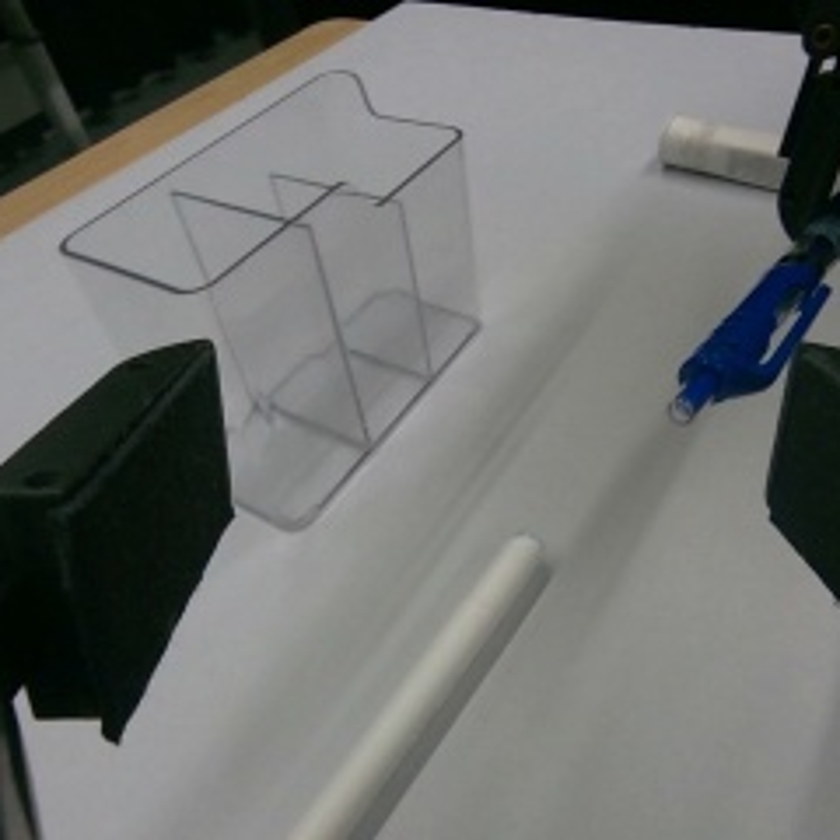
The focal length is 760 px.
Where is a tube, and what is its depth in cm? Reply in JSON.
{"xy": [442, 684], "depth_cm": 21.1}
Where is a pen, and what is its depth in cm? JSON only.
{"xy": [754, 334], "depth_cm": 15.7}
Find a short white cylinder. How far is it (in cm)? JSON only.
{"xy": [722, 148], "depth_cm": 37.3}
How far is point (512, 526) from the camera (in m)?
0.254
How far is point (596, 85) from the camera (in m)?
0.481
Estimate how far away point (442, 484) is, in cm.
27.0
